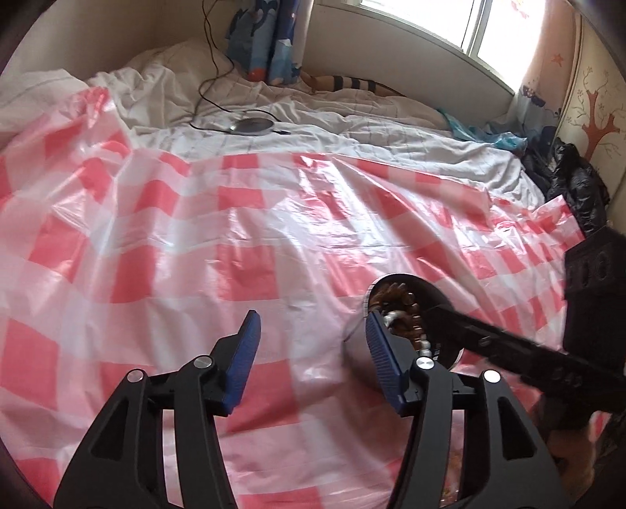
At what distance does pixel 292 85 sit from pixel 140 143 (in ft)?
1.839

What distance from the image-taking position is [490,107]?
83.8cm

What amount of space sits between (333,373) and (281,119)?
0.584 metres

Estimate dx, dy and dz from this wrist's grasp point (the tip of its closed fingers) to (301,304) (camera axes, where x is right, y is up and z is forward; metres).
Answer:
(-0.008, -0.009, 0.078)

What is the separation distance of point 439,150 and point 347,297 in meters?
0.599

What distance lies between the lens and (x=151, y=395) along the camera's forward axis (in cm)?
6.2

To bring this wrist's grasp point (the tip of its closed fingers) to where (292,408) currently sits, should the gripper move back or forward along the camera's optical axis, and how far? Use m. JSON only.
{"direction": "forward", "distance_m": 0.023}

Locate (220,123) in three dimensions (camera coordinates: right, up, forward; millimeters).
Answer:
(-211, 304, 475)

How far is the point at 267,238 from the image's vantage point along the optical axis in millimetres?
240

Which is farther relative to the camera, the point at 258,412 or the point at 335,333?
the point at 335,333

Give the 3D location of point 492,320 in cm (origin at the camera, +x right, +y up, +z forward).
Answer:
(22.2, -8.0, 22.5)

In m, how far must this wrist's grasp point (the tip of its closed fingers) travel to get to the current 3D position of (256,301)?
0.085

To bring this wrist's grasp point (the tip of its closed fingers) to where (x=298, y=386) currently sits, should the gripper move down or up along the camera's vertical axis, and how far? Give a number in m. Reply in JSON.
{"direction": "down", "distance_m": 0.065}

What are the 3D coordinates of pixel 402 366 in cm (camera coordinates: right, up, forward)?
(3.5, -4.3, 8.0)

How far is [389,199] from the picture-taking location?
0.334m

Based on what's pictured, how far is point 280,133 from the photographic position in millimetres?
480

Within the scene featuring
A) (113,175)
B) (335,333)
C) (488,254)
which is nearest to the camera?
(335,333)

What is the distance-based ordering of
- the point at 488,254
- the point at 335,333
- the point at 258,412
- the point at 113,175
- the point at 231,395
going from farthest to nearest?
the point at 488,254, the point at 113,175, the point at 335,333, the point at 258,412, the point at 231,395

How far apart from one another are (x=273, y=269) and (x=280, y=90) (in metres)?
0.653

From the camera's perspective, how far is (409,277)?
0.208 meters

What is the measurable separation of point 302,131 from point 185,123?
29.1 centimetres

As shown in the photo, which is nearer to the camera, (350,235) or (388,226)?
(350,235)

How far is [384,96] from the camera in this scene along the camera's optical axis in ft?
2.643

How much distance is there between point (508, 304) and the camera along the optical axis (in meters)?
0.249

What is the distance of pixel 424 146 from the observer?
58.5 centimetres

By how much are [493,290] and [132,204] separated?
48.1cm
